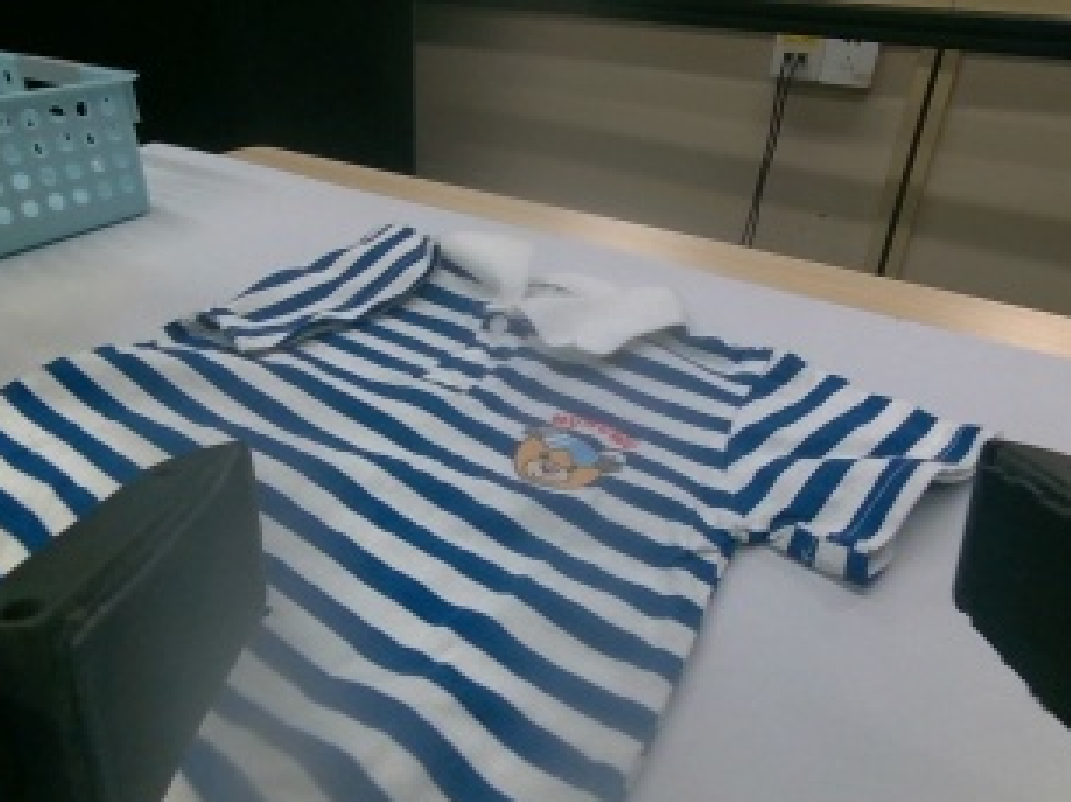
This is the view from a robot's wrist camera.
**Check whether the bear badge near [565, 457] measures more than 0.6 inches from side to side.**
yes

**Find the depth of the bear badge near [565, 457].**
about 27.3 centimeters

